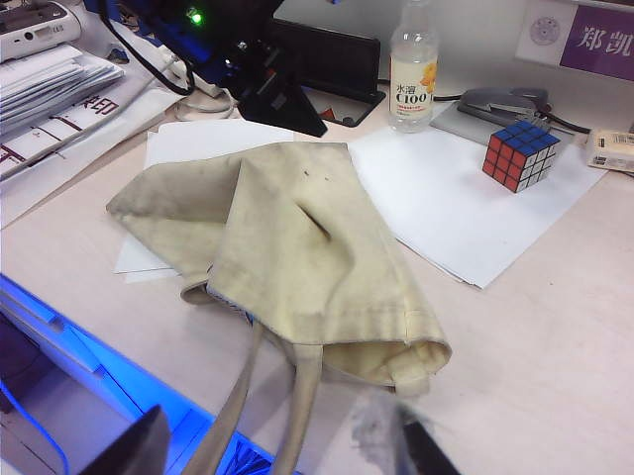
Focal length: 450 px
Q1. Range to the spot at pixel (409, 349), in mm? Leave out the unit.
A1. 379

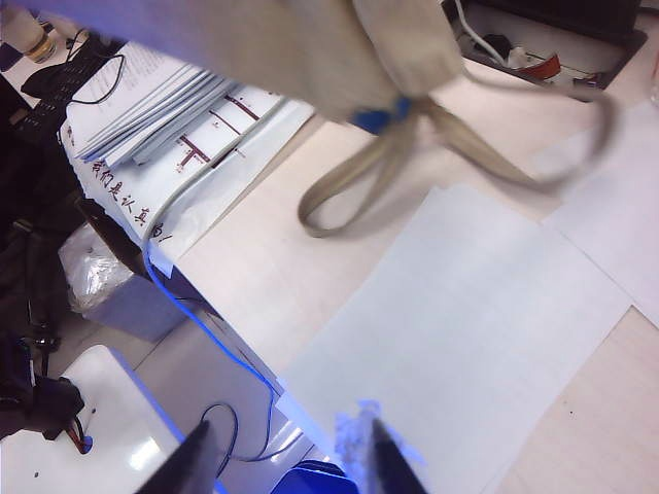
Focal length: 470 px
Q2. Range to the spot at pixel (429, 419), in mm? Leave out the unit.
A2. 432

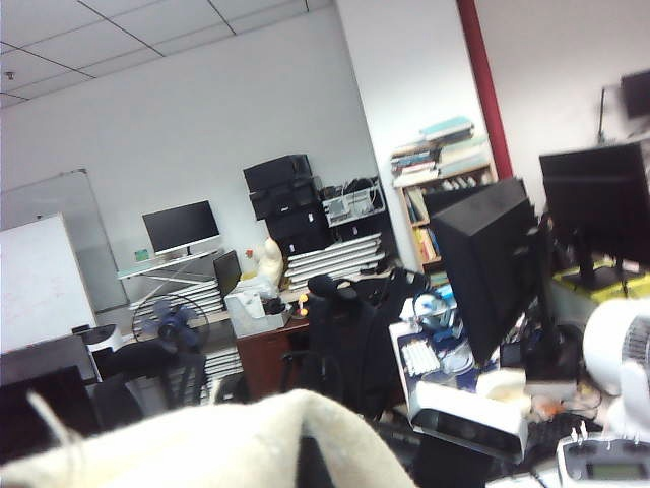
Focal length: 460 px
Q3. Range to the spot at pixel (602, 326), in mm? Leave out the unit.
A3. 977

